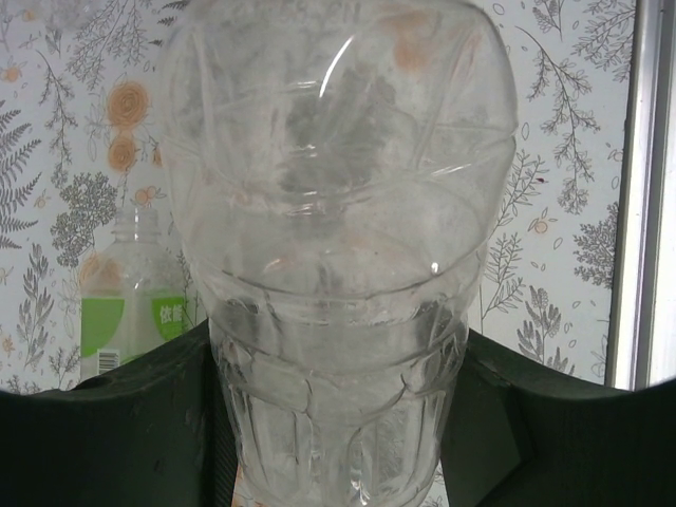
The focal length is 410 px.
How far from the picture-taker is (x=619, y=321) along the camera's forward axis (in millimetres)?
255

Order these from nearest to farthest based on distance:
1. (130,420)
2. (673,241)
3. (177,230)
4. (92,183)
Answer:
(130,420), (673,241), (177,230), (92,183)

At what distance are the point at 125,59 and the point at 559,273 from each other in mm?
377

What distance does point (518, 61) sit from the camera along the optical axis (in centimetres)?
27.5

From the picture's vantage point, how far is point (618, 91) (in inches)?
10.28

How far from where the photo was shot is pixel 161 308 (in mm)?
290

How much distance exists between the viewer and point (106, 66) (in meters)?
0.352

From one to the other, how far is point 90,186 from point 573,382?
15.02 inches

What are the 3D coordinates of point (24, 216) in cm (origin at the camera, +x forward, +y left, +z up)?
(36.4, 27.5, 3.4)

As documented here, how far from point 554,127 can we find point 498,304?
122mm

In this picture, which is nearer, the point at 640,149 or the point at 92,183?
the point at 640,149

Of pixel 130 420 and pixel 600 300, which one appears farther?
pixel 600 300

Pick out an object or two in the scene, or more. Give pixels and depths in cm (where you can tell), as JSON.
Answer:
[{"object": "green-labelled bottle", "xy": [129, 312], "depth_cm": 27.1}, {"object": "unlabelled bottle", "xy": [338, 211]}]

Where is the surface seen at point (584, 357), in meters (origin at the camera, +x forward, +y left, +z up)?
(0.259, -0.158, -0.065)

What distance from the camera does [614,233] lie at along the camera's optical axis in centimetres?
25.8

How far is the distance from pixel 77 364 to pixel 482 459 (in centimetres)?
36.3

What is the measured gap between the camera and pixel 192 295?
0.322m

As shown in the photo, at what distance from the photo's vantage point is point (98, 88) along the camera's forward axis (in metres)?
0.352
